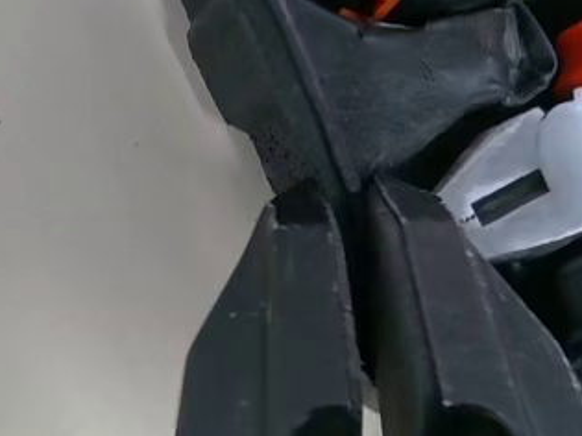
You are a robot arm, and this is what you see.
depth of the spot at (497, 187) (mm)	112
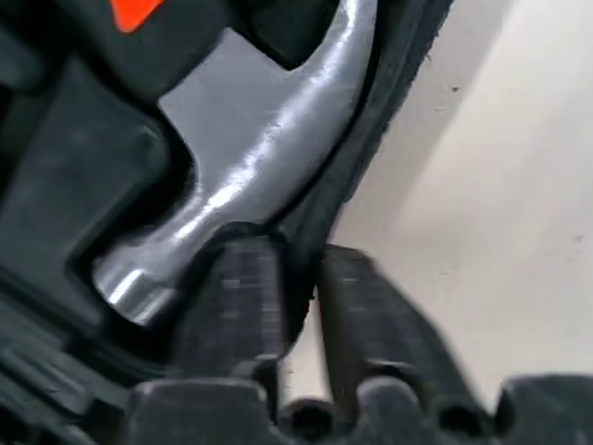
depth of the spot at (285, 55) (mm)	109
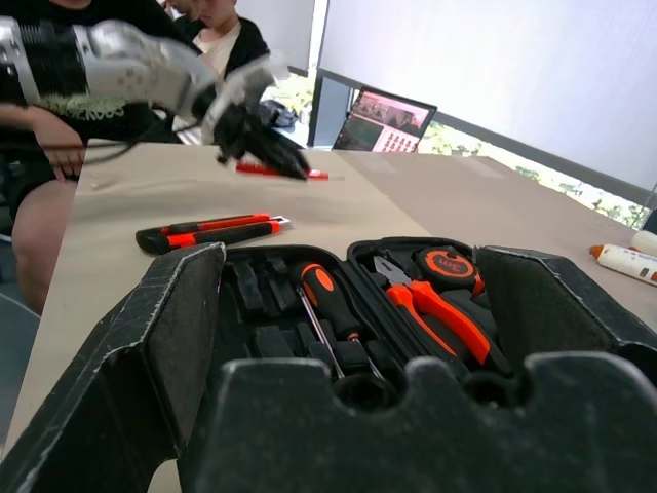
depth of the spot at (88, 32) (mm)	333
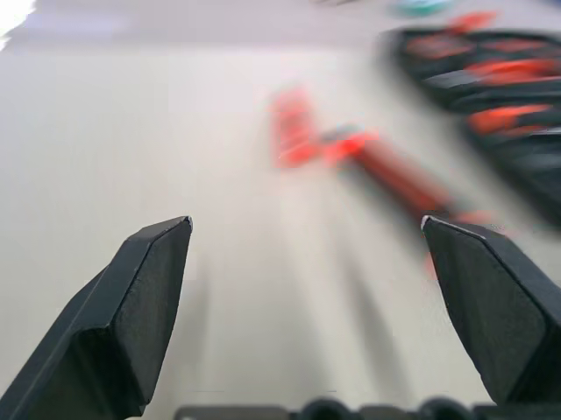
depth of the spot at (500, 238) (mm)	76
